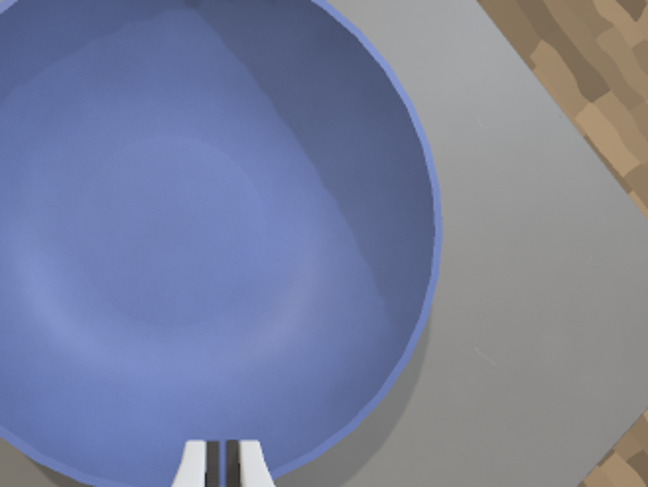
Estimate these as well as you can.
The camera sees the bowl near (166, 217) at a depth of 10.7 inches.
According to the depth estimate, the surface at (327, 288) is 11.1 inches from the camera.
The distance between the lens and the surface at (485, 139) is 12.9 inches.
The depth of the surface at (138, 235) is 10.5 inches.
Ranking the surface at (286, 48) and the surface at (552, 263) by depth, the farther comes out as the surface at (552, 263).
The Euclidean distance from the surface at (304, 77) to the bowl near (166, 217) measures 3.0 inches.
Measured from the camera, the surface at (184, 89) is 10.8 inches away.
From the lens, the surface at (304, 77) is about 10.9 inches away.
